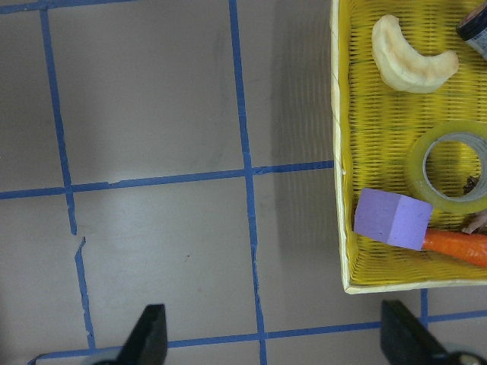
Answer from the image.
how far do I still have to push forward to be even with the tape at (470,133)
No need to be exact.
Answer: 268 millimetres or so.
Determine whether the tape is positioned to the right of the gripper in the frame. Answer yes or no.
Answer: yes
